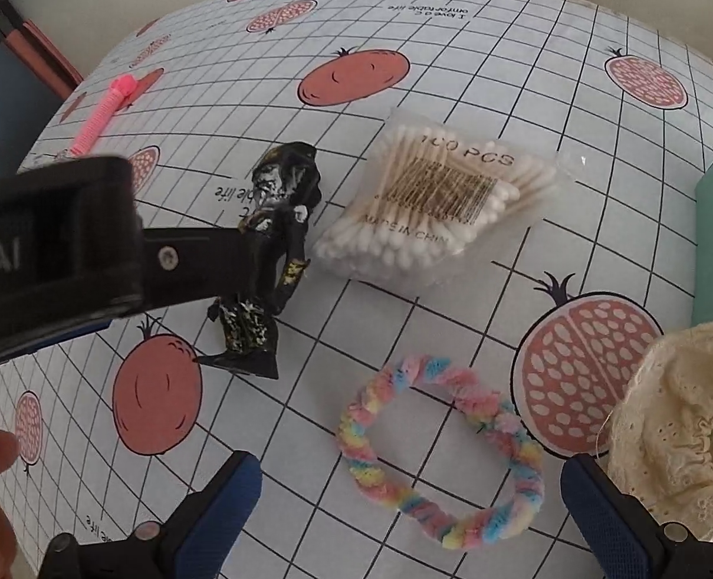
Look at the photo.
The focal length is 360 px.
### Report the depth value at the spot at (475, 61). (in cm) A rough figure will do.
19 cm

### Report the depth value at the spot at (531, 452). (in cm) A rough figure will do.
10 cm

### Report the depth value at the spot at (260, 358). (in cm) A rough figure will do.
13 cm

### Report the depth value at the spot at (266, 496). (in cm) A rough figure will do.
13 cm

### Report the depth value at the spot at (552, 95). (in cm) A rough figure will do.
17 cm

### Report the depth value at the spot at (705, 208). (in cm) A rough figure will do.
11 cm

